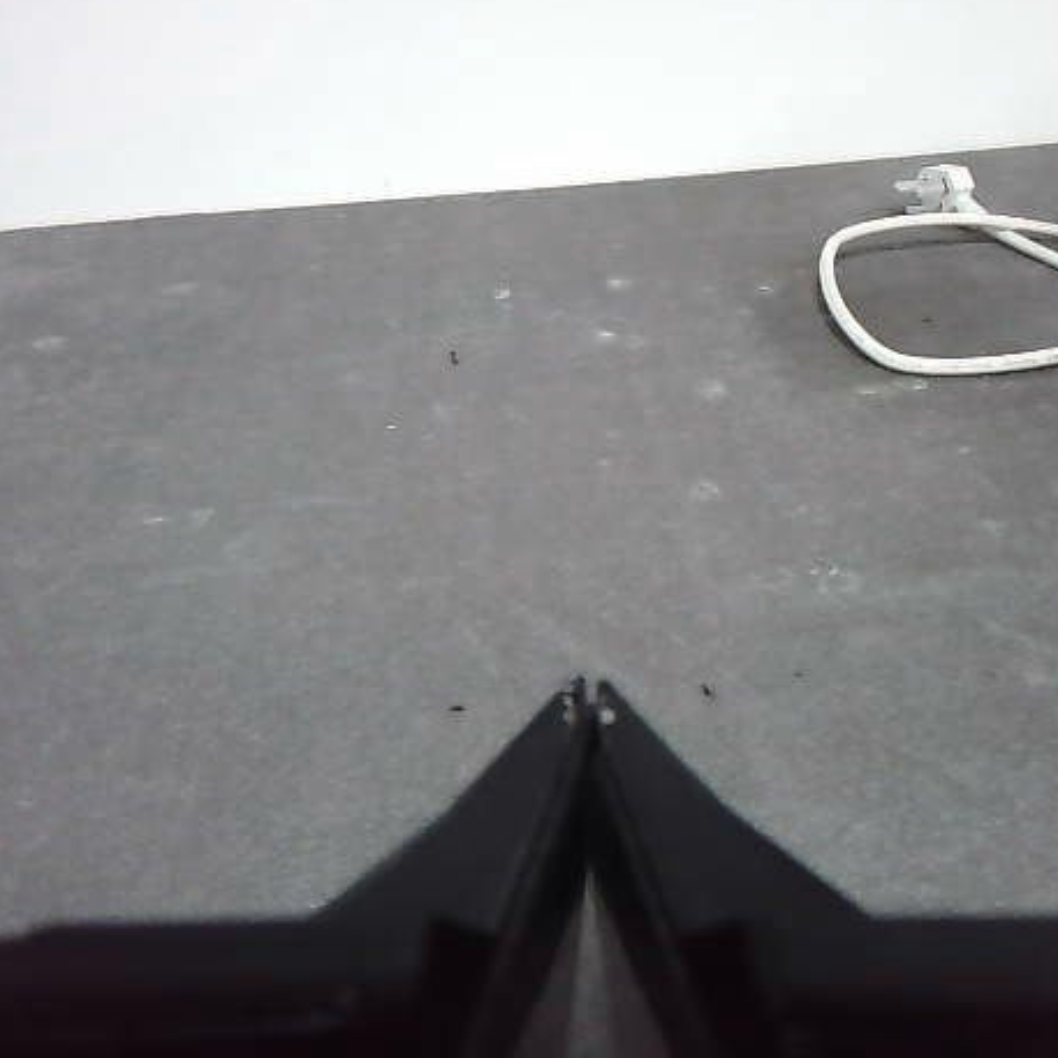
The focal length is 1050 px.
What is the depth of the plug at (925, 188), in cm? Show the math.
True size ≈ 4.4 cm
Endpoints: (897, 188), (973, 188)
Size in pixels = 973 − 897 = 76 px
Distance from the camera = focal length × true size ÷ size in pixels = 1050 × 4.4 ÷ 76 = 60.8 cm
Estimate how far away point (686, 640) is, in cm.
32.9
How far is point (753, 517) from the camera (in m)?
0.38
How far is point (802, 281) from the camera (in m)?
0.57
